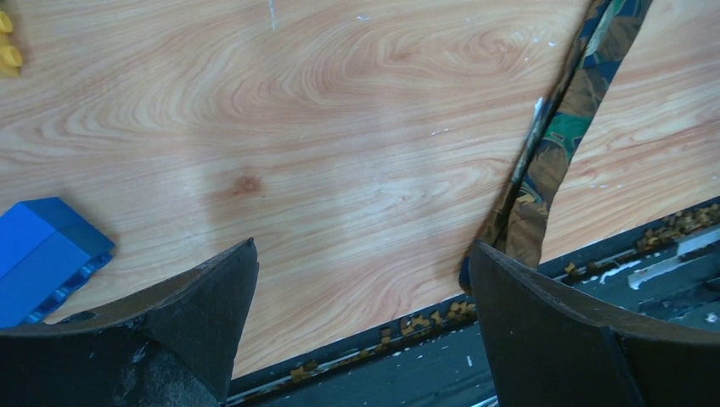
Swiping the blue block located at column 56, row 249 away from the gripper: left or right, from the camera's view?
Answer:
left
If you swept your gaze across the photo from one side edge to the other, which edge, right or left, should you start from to reach the blue block located at column 56, row 249 as early as possible?
Answer:
left
